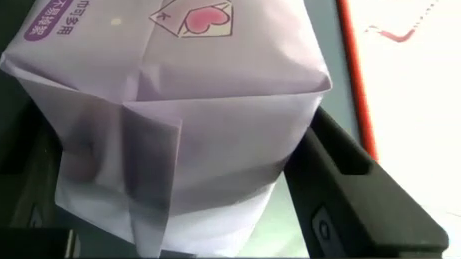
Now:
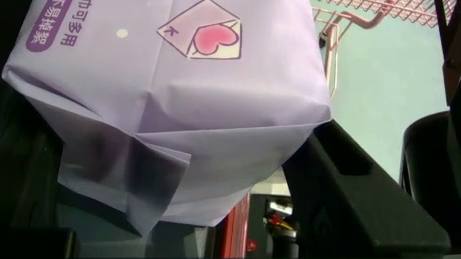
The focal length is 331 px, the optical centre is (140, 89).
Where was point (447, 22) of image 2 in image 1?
out of view
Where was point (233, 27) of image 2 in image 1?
moved
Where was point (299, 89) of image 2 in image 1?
moved
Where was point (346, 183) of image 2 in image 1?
on the gripper
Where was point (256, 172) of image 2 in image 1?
on the gripper
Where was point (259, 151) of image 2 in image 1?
on the gripper
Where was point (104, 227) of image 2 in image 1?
out of view
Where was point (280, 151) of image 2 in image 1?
on the gripper
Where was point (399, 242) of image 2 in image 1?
on the gripper
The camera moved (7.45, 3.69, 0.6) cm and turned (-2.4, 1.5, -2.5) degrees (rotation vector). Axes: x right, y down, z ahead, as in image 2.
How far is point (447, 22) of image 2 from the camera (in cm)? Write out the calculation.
Same point in image 1: out of view, so can't triangulate
Depth ≈ 37.6 cm
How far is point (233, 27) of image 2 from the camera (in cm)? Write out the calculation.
Same point in image 1: it moved, so can't triangulate
Depth ≈ 8.9 cm
